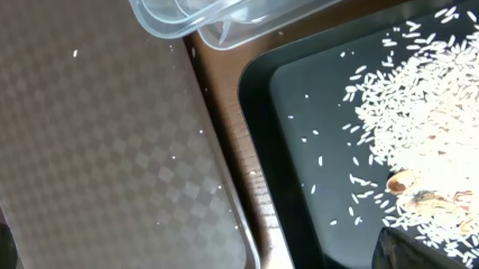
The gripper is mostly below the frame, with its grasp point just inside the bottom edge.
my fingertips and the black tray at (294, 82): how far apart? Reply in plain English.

Something like 173mm.

